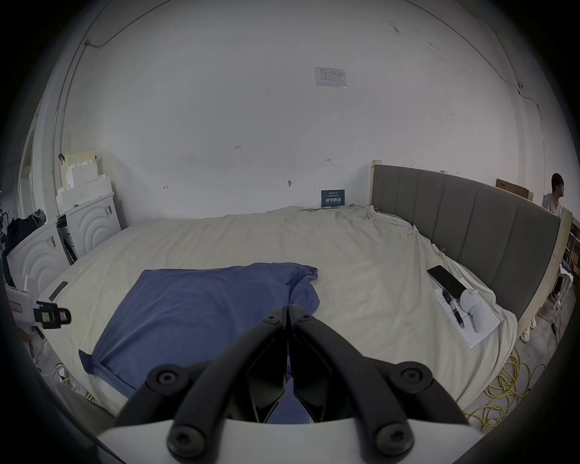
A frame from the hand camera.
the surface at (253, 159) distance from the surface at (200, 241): 66 cm
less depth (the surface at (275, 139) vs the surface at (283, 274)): the surface at (283, 274)
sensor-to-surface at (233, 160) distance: 108 cm
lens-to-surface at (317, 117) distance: 100 cm
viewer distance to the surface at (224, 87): 86 cm
